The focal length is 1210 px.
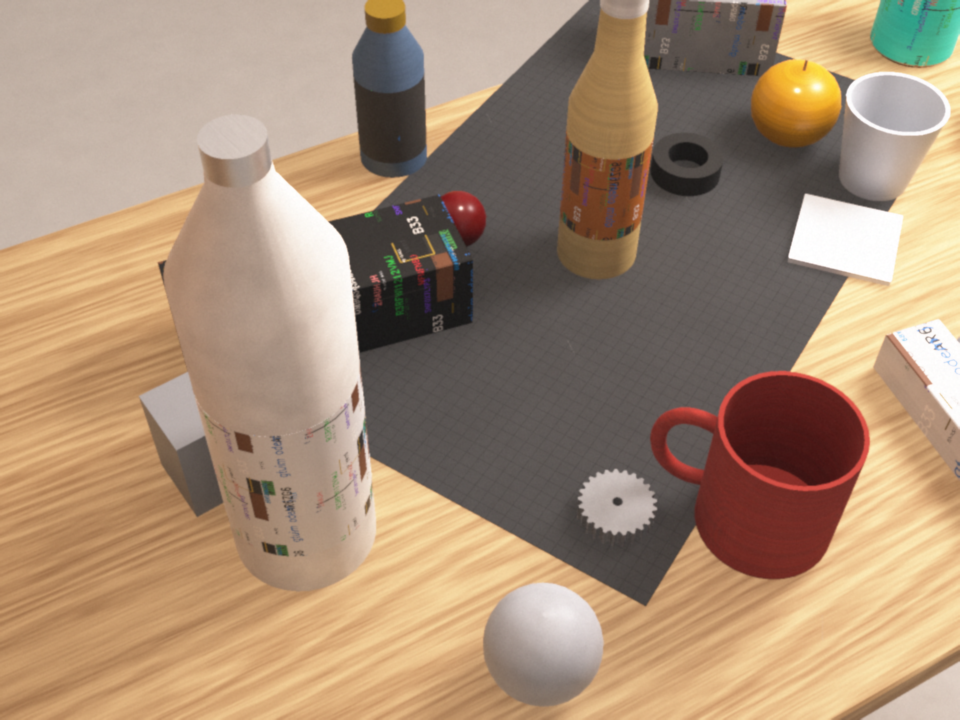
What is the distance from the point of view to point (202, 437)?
71.2 cm

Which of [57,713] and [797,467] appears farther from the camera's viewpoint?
[797,467]

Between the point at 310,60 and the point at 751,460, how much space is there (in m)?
1.841

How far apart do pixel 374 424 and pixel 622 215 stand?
0.229 meters

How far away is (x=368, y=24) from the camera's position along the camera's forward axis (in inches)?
34.73

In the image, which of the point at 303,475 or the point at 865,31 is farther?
the point at 865,31

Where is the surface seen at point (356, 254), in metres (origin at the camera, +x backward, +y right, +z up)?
(-0.820, -0.084, 0.072)

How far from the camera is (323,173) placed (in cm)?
97.4

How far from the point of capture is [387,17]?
87.2cm

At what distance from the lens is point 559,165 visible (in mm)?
981

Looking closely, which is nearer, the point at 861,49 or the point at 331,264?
the point at 331,264

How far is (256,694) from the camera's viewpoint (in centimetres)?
68.4

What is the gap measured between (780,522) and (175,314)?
35.5 cm

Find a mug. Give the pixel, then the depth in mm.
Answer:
(782, 448), 766 mm

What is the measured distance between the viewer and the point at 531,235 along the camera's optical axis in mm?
928

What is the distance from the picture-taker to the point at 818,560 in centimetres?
73.8

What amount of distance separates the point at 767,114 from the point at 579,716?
52.0cm

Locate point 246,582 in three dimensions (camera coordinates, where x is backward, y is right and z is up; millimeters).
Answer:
(-730, -141, -135)
